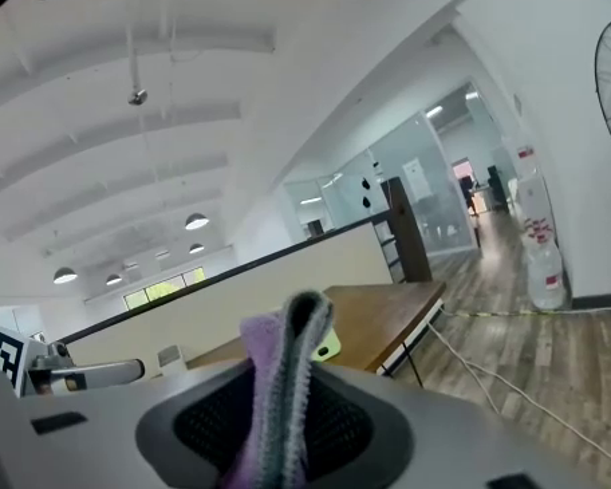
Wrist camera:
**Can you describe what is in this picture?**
A gripper holds a folded purple and grey cloth in a bright white office with a brown table, a low partition, glass walls and hanging lamps.

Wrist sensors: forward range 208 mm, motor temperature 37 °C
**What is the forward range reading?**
208 mm

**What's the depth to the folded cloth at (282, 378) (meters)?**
about 0.07m

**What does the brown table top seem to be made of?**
It seems to be made of wood.

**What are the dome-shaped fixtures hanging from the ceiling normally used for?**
They are normally used to light the room.

